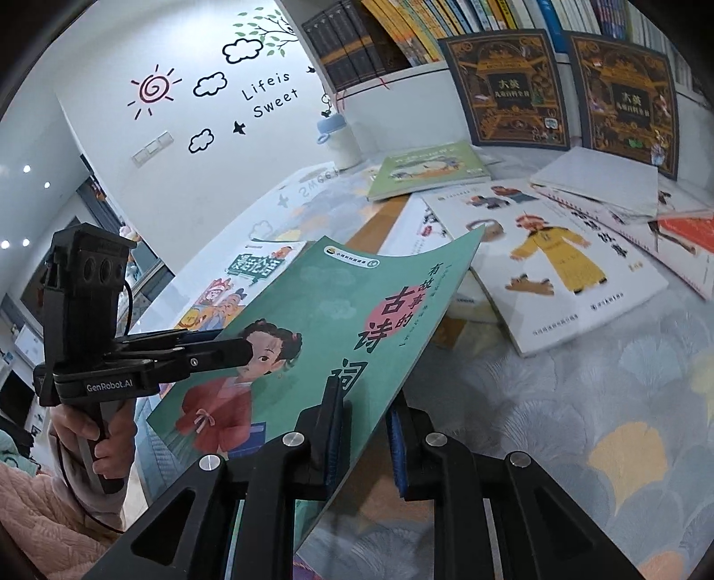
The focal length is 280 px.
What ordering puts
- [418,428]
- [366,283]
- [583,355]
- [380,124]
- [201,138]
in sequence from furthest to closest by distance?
[201,138] → [380,124] → [366,283] → [583,355] → [418,428]

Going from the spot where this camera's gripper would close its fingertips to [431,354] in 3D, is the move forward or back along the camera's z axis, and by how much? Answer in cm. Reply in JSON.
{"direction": "forward", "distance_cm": 4.7}

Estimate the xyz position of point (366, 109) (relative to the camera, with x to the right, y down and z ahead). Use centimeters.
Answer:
(1.5, -49.0, 51.7)

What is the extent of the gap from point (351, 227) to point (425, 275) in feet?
0.660

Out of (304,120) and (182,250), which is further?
(304,120)

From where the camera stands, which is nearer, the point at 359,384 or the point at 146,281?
the point at 359,384

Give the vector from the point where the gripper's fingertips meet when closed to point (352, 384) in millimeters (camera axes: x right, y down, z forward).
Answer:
(-5, -2, 3)

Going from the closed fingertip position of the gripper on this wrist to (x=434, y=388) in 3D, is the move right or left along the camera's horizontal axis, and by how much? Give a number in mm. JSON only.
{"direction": "right", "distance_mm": 45}

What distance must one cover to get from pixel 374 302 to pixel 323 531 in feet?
0.492

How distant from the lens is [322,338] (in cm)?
17.9

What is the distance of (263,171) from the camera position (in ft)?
4.990

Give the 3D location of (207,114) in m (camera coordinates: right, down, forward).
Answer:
(-0.917, -1.212, 1.126)

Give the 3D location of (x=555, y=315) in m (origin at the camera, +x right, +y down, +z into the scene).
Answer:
(0.129, 0.000, 0.148)

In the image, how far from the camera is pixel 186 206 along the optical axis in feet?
4.128

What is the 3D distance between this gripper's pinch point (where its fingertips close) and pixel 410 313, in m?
0.049

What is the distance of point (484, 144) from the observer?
1.383 ft

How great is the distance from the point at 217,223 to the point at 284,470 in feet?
5.597

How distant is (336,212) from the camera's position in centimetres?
39.4

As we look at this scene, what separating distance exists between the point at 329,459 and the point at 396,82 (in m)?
0.646

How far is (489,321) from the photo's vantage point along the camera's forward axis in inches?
6.82

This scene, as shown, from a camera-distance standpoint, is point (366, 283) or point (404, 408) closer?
point (404, 408)

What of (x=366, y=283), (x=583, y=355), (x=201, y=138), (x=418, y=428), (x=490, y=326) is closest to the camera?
(x=418, y=428)

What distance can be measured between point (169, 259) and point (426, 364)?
164.8cm

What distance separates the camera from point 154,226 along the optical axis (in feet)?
3.811

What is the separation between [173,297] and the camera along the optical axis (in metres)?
0.503

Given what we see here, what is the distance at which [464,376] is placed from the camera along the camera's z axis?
0.157 metres

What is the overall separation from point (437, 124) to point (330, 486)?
2.056 feet
